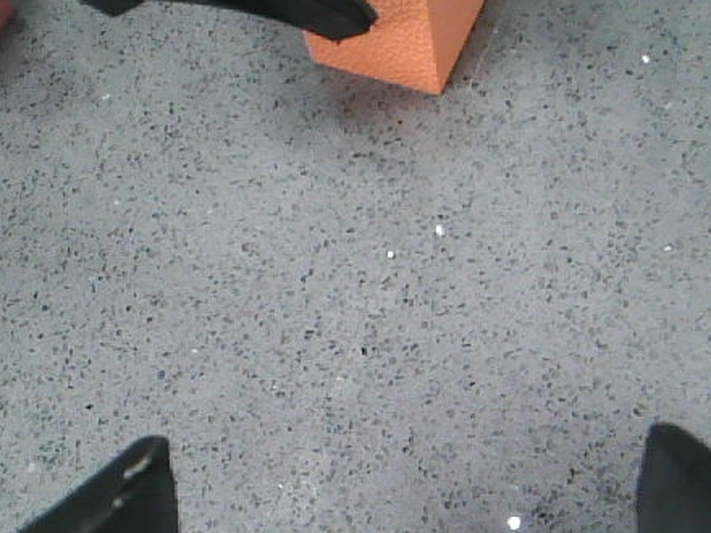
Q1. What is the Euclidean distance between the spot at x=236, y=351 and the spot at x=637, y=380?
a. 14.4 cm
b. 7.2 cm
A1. a. 14.4 cm

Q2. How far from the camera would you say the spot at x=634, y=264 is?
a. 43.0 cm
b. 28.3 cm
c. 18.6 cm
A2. b. 28.3 cm

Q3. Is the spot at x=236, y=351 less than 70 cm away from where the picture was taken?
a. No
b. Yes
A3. b. Yes

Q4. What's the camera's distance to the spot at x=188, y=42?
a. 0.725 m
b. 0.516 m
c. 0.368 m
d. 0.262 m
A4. c. 0.368 m

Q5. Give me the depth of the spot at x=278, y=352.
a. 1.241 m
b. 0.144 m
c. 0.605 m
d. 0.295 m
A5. d. 0.295 m

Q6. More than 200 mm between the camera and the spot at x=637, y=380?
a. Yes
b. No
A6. a. Yes

